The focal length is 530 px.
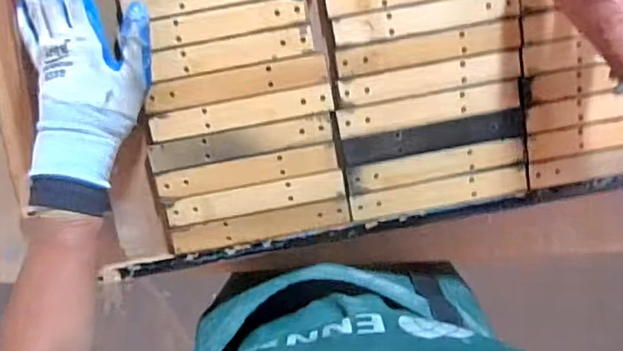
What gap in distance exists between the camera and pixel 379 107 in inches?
20.72

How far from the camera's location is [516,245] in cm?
62.7

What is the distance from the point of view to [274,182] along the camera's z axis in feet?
1.75

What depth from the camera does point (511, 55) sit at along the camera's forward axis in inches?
20.74

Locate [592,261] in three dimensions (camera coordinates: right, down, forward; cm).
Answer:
(30.4, 9.3, 57.2)

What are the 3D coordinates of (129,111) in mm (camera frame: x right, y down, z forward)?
(-160, -57, 466)

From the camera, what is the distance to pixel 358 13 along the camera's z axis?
1.670ft

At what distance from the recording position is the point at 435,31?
0.52m

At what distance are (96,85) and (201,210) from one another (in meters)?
0.16

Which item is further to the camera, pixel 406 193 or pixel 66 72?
pixel 406 193

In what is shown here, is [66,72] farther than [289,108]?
No

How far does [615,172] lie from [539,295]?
161mm

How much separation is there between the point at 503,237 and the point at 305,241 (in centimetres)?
25.2

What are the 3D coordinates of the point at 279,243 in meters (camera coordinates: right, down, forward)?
(-0.033, 0.071, 0.547)

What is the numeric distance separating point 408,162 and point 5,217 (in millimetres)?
464

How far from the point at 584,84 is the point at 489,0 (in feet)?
0.42

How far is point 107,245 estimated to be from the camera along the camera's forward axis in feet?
1.80

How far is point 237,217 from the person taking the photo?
21.31 inches

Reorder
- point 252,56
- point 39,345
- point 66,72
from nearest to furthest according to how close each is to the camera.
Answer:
point 39,345, point 66,72, point 252,56

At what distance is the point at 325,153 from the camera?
0.53 m

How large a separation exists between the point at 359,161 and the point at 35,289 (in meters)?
0.31

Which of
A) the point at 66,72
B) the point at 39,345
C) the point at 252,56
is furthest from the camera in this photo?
the point at 252,56

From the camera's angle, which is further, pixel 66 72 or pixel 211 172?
pixel 211 172
